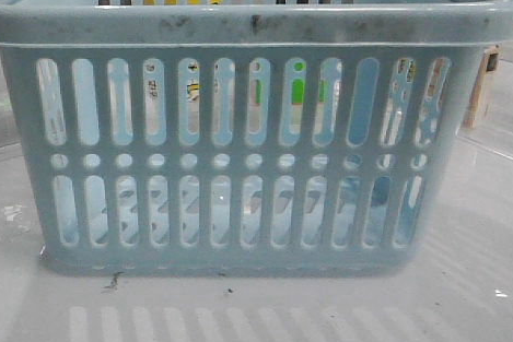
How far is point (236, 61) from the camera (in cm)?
28.6
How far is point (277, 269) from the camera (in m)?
0.364
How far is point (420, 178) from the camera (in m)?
0.323
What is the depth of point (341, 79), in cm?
28.9
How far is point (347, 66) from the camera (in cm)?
28.5
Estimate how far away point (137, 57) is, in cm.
28.6
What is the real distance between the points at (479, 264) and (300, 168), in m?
0.158
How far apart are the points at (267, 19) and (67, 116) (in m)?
0.124
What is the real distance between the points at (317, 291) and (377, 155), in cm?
9.8
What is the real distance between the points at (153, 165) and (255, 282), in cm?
10.9
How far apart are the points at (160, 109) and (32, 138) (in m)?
0.078
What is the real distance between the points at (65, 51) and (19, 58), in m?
0.027
